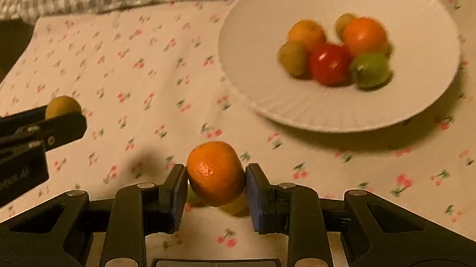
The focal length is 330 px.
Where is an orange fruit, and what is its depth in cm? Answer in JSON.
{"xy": [216, 178], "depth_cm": 12.7}
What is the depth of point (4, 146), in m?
0.127
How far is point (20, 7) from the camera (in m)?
0.533
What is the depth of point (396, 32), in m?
0.262
